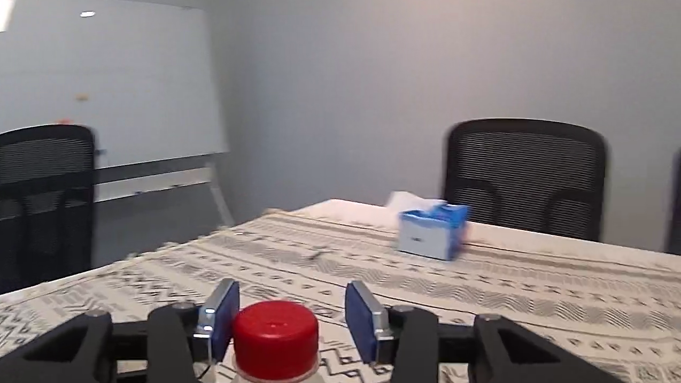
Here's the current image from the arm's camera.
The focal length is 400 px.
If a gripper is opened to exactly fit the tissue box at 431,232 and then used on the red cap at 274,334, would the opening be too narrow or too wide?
Too wide.
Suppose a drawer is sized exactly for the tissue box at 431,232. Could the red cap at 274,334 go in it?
Yes.
